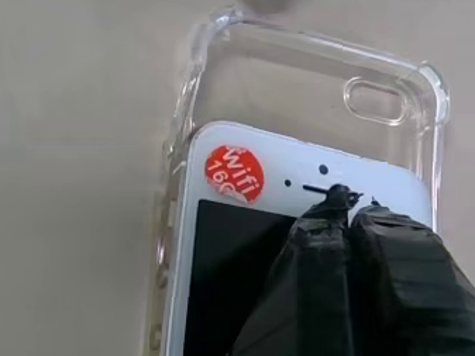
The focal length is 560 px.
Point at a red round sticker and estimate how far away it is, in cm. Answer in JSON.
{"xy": [233, 169], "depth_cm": 9.9}
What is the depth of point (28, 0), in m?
0.096
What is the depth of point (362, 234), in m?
0.085
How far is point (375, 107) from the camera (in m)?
0.120
